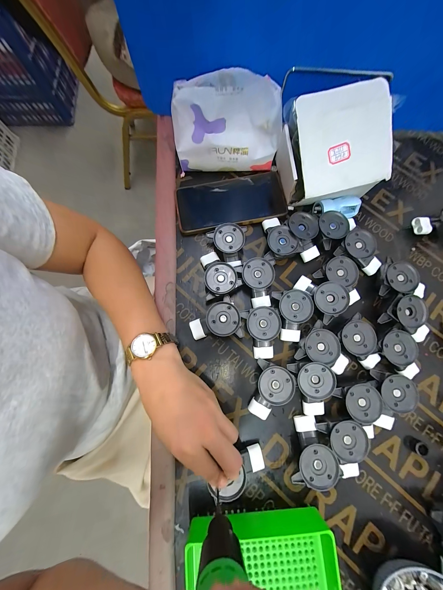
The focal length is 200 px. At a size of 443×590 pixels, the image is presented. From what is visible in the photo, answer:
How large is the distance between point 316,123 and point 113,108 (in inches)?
34.83

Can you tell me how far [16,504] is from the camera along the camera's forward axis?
0.17m

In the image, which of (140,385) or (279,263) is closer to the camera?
(140,385)

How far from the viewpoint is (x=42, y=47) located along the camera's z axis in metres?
0.90

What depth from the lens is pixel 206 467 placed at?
18.9 cm

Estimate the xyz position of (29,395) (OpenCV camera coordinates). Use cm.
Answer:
(-17.1, 8.9, 17.8)

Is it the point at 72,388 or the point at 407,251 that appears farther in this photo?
the point at 407,251

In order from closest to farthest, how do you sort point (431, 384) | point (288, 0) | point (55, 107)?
point (288, 0) < point (431, 384) < point (55, 107)

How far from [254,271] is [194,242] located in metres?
0.10

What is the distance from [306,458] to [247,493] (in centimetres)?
8.6

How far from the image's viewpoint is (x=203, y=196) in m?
0.42

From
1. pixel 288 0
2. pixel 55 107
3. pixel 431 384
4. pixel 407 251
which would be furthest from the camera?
pixel 55 107

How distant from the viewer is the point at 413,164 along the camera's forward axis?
33.9cm

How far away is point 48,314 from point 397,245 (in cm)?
46.5

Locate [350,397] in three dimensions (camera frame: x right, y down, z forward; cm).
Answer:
(15.3, 12.2, 23.8)

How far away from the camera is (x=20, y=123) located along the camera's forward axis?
115.5cm

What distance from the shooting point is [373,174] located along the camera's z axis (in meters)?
0.26

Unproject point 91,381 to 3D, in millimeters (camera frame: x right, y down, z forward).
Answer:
(-167, 111, 258)

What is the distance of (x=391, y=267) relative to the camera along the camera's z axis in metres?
0.27

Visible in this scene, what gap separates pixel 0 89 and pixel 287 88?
1576 millimetres

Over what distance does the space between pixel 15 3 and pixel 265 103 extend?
2.788 feet

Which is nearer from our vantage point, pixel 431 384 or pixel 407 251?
pixel 431 384

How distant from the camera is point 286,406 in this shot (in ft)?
0.85
